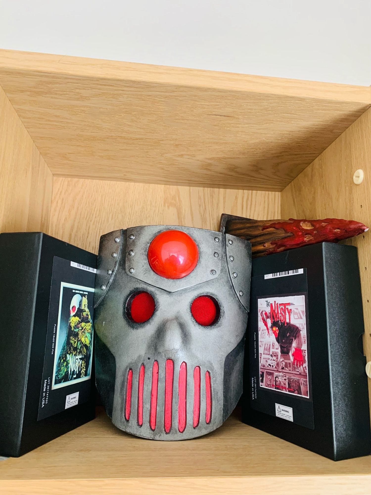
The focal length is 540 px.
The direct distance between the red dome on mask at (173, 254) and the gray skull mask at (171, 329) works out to 86 millimeters.
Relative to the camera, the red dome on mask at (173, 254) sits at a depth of 631 millimeters.
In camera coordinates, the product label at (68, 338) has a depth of 626 millimeters.
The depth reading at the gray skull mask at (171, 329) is 622 millimeters.
